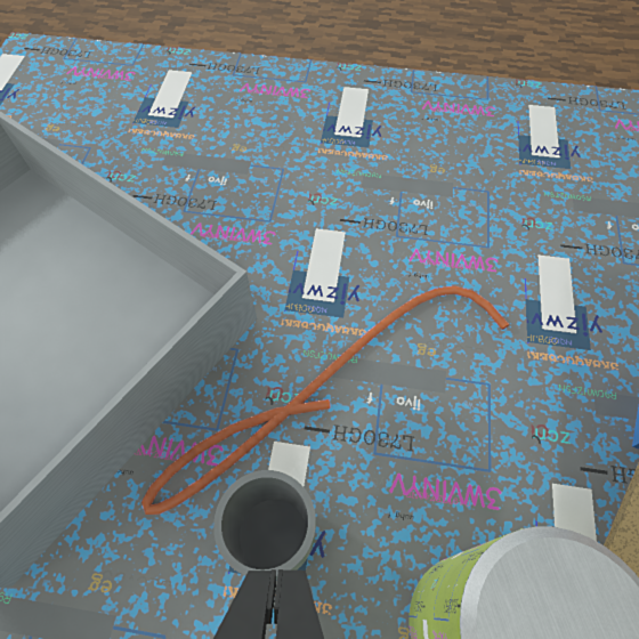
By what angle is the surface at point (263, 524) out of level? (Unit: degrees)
0 degrees
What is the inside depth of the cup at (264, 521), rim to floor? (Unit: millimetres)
48 mm
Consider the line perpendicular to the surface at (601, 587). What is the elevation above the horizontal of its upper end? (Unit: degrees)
90 degrees
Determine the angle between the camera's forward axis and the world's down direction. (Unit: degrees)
29 degrees
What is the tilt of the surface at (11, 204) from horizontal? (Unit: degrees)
0 degrees
